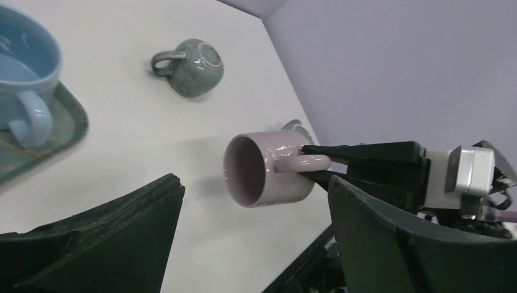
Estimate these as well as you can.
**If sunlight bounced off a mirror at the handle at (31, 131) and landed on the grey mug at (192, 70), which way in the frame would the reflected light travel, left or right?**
right

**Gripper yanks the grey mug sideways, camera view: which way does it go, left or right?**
right

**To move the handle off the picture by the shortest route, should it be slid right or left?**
left

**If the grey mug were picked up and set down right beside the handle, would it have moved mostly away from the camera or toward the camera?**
toward the camera

